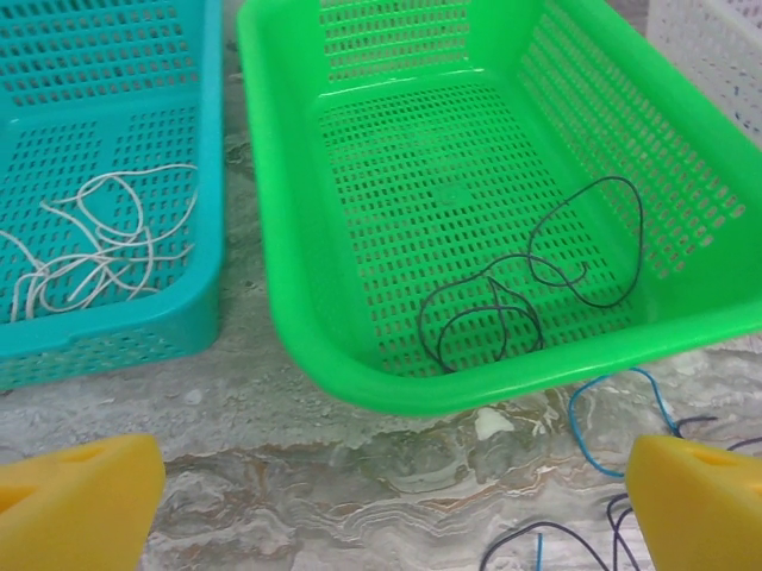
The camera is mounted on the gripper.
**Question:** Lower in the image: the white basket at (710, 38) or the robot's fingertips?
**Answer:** the robot's fingertips

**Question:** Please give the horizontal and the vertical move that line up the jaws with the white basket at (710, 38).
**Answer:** right 232 mm / up 90 mm

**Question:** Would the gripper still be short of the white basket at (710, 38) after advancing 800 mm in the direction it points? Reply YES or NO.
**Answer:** NO

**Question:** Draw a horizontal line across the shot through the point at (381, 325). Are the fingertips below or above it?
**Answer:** below

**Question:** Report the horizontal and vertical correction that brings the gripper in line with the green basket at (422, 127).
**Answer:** right 25 mm / up 21 mm

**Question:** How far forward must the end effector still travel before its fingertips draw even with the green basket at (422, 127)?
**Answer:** 359 mm

